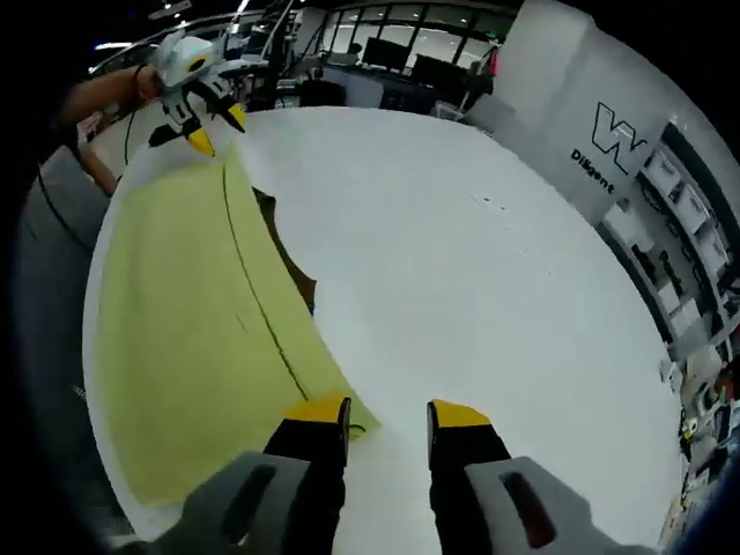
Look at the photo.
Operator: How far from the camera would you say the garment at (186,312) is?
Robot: 5.5 inches
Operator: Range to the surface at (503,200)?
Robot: 16.1 inches
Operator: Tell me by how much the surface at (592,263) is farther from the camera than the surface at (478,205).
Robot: 2.6 inches
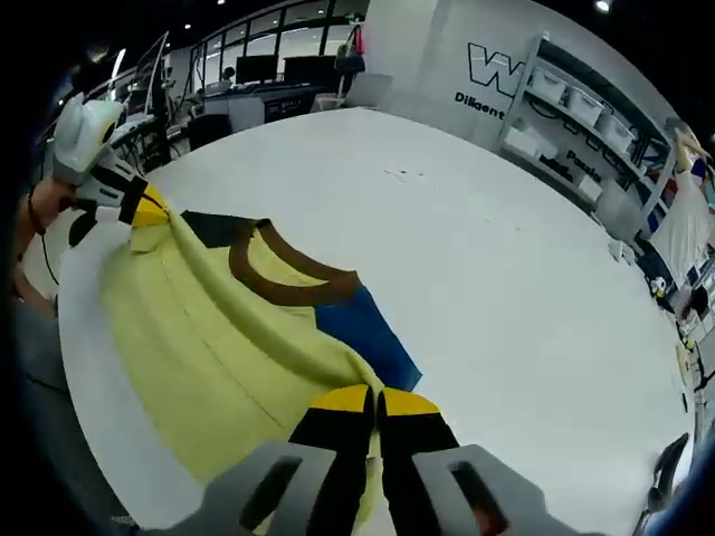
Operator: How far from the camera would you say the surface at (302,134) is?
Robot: 18.6 inches
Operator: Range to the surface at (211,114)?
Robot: 61.0 inches
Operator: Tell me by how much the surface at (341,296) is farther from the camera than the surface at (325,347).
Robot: 2.2 inches
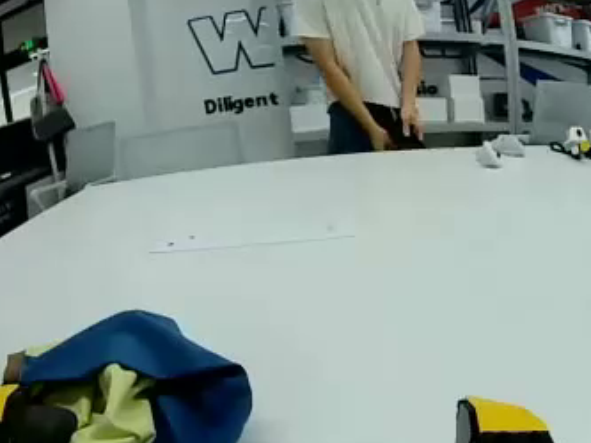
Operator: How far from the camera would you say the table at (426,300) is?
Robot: 13.2 inches
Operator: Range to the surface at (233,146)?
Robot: 47.1 inches
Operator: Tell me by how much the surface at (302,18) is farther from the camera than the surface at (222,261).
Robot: 27.1 inches
